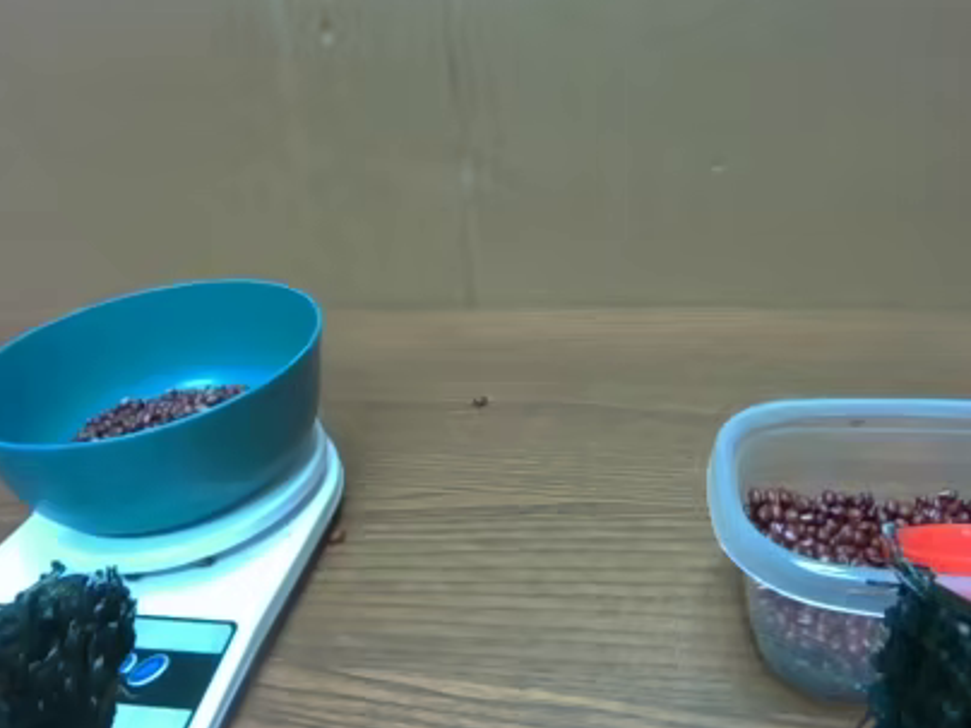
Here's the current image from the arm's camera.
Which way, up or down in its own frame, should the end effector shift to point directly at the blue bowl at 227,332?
Down
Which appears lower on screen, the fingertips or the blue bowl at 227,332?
The fingertips
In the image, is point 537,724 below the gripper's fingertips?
Yes
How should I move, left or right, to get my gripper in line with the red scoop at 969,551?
Right
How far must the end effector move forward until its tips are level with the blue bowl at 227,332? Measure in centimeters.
33.7 cm
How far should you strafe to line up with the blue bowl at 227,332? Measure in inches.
Left 6.6 in
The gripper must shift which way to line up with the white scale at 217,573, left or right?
Left
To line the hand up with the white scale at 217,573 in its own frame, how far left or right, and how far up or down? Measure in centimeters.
Left 13.2 cm / down 16.8 cm
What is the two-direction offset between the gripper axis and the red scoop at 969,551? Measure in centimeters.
Right 15.5 cm / down 10.6 cm
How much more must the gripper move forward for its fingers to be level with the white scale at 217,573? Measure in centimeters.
19.5 cm
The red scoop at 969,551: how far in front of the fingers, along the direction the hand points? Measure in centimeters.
13.8 cm
